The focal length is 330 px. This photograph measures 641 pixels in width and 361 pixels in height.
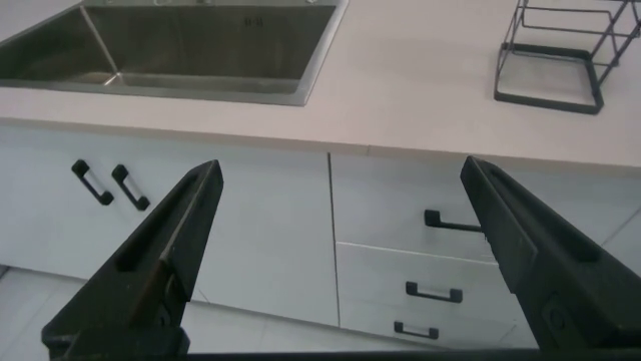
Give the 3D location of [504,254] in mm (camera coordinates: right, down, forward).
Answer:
(58, 22, 102)

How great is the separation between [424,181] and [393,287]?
334 millimetres

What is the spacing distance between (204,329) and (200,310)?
0.065 meters

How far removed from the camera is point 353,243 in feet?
1.912

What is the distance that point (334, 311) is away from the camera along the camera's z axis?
848mm

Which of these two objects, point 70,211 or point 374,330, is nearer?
point 70,211

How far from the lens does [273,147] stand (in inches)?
16.25

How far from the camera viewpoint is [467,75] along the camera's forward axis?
1.605 feet

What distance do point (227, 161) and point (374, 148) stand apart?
0.212 m

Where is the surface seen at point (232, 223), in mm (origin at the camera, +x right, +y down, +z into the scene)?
(-157, 69, 601)

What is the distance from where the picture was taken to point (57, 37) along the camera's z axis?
2.555 feet

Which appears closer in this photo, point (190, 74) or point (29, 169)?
point (29, 169)

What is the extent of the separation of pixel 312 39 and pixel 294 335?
837 mm

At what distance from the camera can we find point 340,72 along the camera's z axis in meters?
0.507

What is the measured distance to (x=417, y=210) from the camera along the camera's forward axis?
48.4 centimetres

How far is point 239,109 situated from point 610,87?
0.523m

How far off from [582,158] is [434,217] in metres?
0.187

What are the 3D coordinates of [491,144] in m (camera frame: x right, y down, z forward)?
(0.200, -0.047, 0.379)

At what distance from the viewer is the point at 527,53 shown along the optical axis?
51.9 centimetres

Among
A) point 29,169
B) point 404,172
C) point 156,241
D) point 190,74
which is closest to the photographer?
point 156,241

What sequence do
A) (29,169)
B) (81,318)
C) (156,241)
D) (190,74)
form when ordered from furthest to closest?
1. (190,74)
2. (29,169)
3. (156,241)
4. (81,318)

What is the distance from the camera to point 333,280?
710 mm

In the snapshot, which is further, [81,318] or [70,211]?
[70,211]
